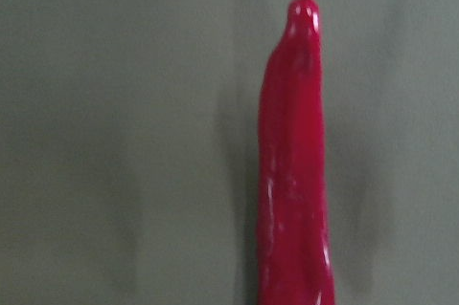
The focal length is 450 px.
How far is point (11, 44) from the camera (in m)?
0.18
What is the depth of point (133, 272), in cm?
17.8
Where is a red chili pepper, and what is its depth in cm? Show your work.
Pixel: (297, 286)
Endpoints: (260, 169), (323, 165)
Apparent size = sqrt((323 - 260)^2 + (169 - 165)^2) = 63 px
True size: about 2.2 cm
Depth = focal length * true size / apparent size = 450 * 2.2 / 63 = 15.7 cm
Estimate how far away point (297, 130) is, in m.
0.15
